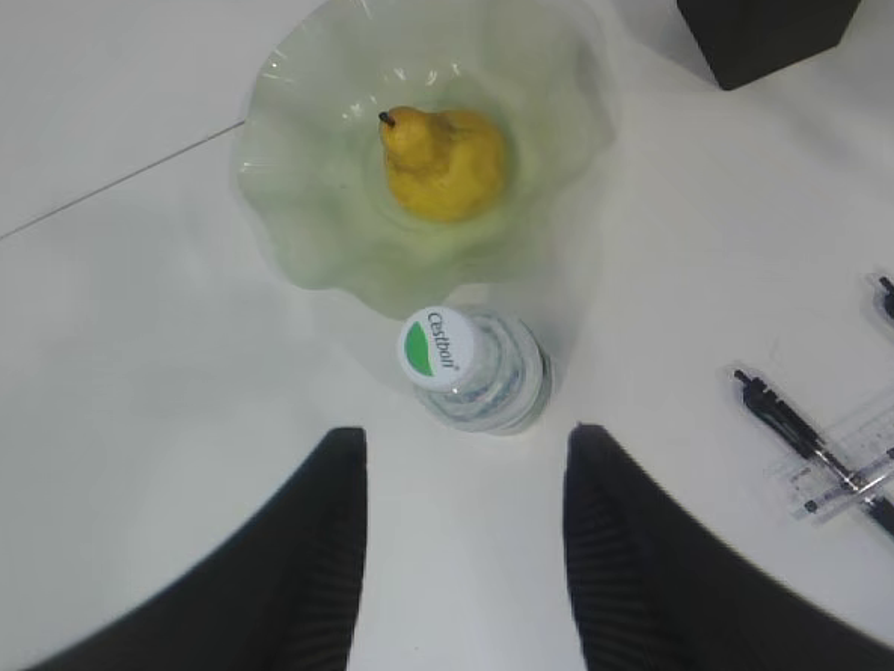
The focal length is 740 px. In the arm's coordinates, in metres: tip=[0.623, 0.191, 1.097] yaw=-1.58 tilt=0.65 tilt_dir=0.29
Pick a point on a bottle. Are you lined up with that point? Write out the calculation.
Bottle: at (477, 368)
Going straight down, the gripper lands at: (576, 479)
Gap right in the image ≈ -0.025 m
Gap up in the image ≈ 0.040 m
Image right, in the arm's axes = (cos(yaw), sin(yaw)) = (cos(-1.58), sin(-1.58)) = (-0.009, -1.000)
Image up, in the arm's axes = (-sin(yaw), cos(yaw)) = (1.000, -0.009)
Move = gap right * image right + gap up * image up = -0.025 * (-0.009, -1.000) + 0.040 * (1.000, -0.009) = (0.040, 0.025) m
New position = tip + move = (0.623, 0.191) + (0.040, 0.025) = (0.663, 0.216) m
Distance to move = sqrt(0.040^2 + 0.025^2) = 0.047 m
Lined up (within 0.02 m)? 0.047 >= 0.02, so no
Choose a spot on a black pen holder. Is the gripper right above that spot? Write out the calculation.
Black pen holder: at (753, 33)
Going straight down, the gripper lands at: (576, 479)
Gap right in the image ≈ 0.102 m
Gap up in the image ≈ 0.228 m
Image right, in the arm's axes = (cos(yaw), sin(yaw)) = (cos(-1.58), sin(-1.58)) = (-0.009, -1.000)
Image up, in the arm's axes = (-sin(yaw), cos(yaw)) = (1.000, -0.009)
Move = gap right * image right + gap up * image up = 0.102 * (-0.009, -1.000) + 0.228 * (1.000, -0.009) = (0.227, -0.104) m
New position = tip + move = (0.623, 0.191) + (0.227, -0.104) = (0.850, 0.087) m
Distance to move = sqrt(0.227^2 + (-0.104)^2) = 0.250 m
Lined up (within 0.02 m)? 0.250 >= 0.02, so no
